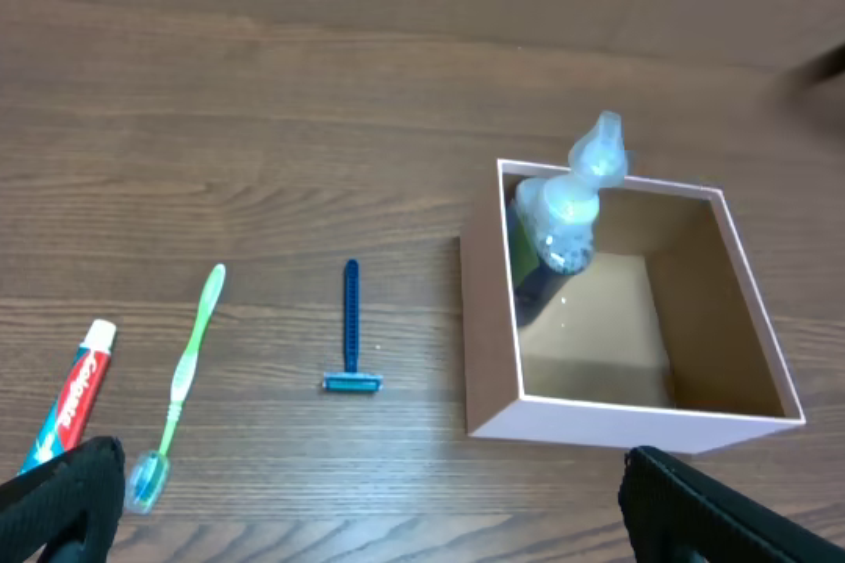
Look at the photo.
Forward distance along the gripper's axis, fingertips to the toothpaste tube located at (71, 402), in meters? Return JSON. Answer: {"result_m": 0.196}
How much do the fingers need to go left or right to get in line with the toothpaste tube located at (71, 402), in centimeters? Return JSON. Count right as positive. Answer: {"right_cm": -20.4}
